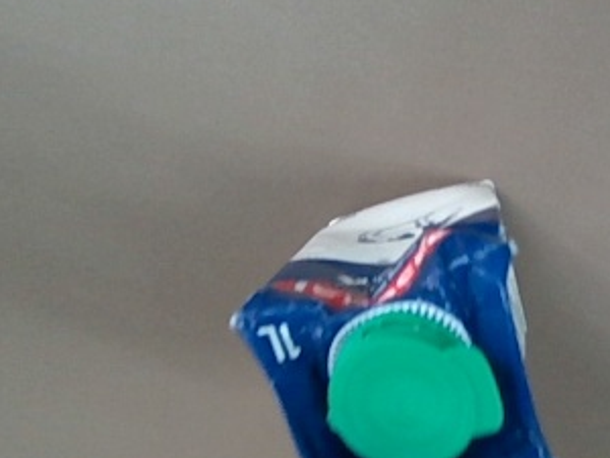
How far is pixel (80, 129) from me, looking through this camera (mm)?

The camera is 370 mm from pixel (80, 129).

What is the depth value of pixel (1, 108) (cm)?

About 37.6 cm from the camera.

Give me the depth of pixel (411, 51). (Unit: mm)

Around 336 mm.

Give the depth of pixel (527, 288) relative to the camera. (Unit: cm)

It's roughly 33.6 cm from the lens.

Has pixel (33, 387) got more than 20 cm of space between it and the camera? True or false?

true

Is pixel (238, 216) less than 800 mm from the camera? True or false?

true

